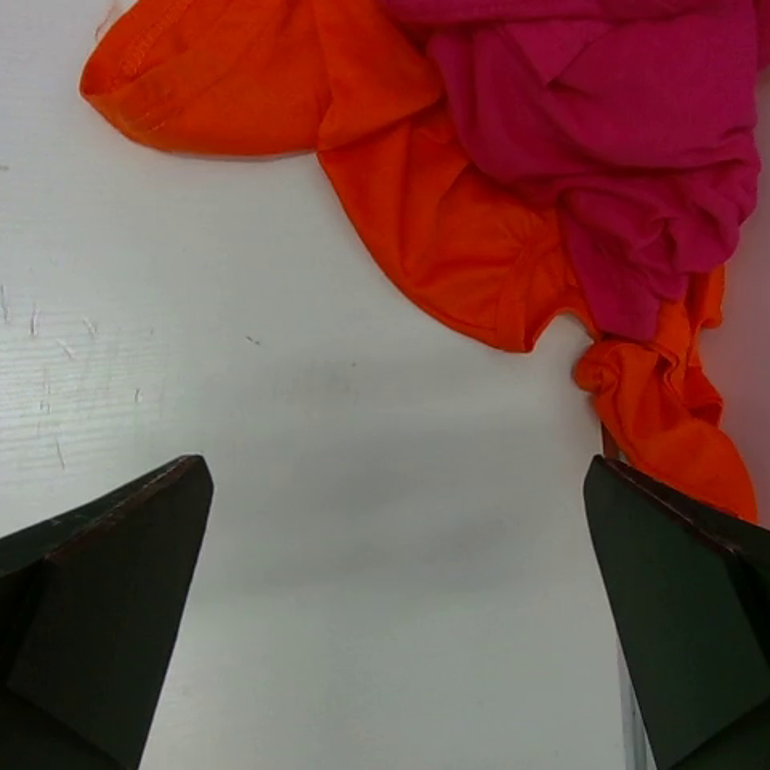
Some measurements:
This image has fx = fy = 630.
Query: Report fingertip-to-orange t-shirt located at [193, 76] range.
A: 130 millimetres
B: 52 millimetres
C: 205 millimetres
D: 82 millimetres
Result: C
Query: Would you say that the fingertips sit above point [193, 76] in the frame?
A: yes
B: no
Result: B
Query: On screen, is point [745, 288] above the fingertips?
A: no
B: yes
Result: B
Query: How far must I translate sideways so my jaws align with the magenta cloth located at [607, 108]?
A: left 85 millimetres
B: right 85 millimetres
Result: B
